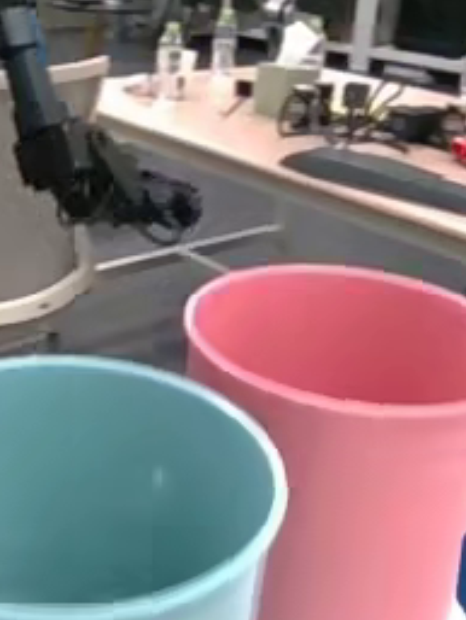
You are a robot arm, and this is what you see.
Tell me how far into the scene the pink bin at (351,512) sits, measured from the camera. 42.3 cm
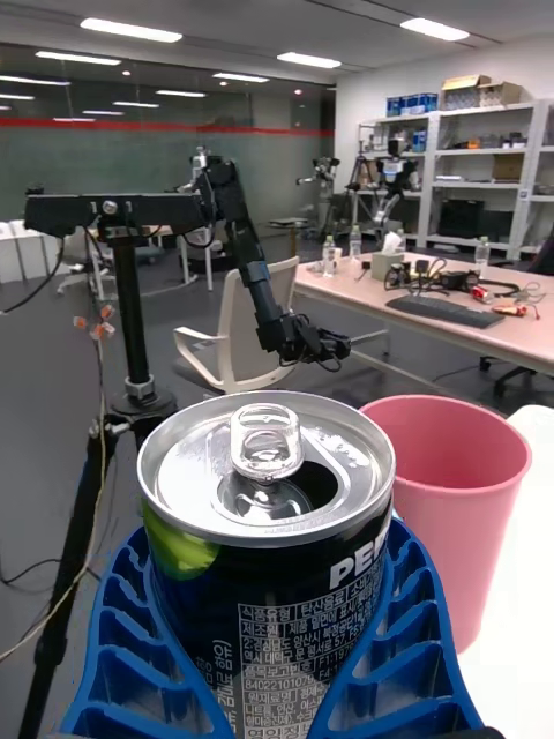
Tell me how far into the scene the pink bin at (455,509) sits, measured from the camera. 36.2 cm
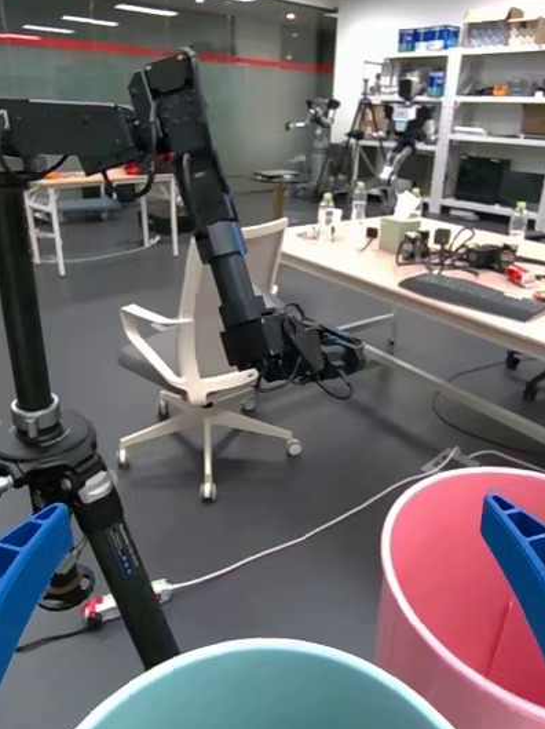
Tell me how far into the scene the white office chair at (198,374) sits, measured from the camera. 179.1 cm
